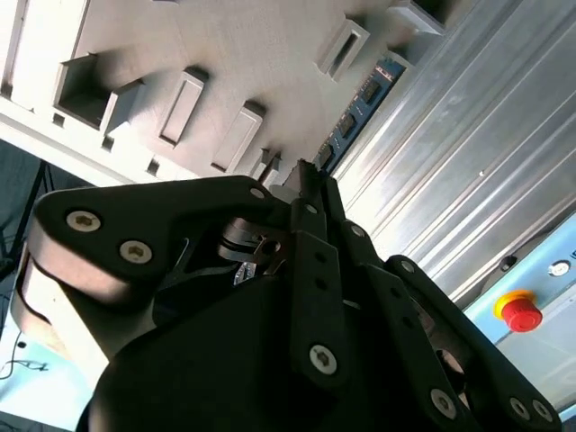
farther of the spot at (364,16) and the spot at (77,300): spot at (364,16)
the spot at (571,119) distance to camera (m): 0.270
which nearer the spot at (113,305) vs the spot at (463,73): spot at (113,305)
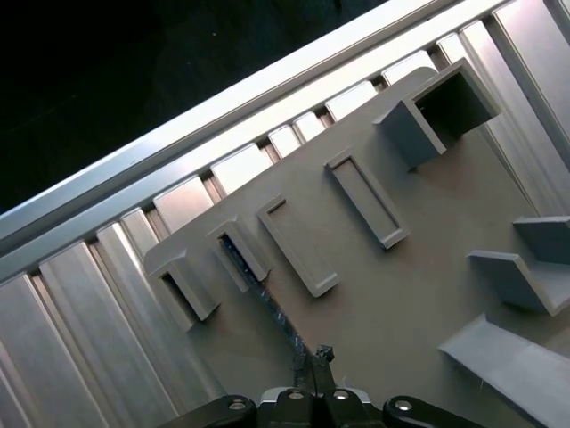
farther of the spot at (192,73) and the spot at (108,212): spot at (192,73)
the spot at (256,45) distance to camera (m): 1.052
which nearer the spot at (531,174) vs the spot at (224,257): spot at (224,257)
